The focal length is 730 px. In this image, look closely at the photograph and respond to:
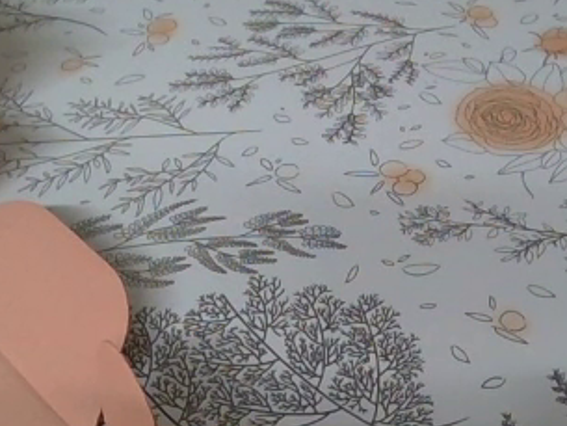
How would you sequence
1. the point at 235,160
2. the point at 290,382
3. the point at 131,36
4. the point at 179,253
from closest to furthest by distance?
the point at 290,382, the point at 179,253, the point at 235,160, the point at 131,36

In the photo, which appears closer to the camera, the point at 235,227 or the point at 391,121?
the point at 235,227

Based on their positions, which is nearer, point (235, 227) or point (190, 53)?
point (235, 227)

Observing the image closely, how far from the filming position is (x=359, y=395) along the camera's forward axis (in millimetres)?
192

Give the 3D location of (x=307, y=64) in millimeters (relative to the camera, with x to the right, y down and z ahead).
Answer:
(10, -61, 300)

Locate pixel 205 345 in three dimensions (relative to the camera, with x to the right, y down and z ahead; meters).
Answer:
(-0.022, 0.038, 0.209)

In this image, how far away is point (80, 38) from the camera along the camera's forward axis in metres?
0.328

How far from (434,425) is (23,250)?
5.32 inches

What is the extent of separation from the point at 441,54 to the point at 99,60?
143mm

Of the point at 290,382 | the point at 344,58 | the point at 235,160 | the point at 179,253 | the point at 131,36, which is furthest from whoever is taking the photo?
the point at 131,36

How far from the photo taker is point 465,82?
0.283 meters

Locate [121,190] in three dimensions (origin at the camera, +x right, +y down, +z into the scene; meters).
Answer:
(-0.055, -0.008, 0.257)

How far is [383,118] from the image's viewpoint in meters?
0.271

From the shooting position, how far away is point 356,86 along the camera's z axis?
287 millimetres

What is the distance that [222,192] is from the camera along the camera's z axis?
0.825ft

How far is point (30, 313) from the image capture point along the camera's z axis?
8.61 inches

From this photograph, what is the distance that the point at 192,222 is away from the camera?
9.56 inches

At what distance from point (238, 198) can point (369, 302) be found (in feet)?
0.203

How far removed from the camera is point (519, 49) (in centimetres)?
29.5

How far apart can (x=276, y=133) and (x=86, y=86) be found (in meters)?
0.085

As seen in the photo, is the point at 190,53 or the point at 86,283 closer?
the point at 86,283

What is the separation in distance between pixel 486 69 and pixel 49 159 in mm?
171

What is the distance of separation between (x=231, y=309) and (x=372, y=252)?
47 mm
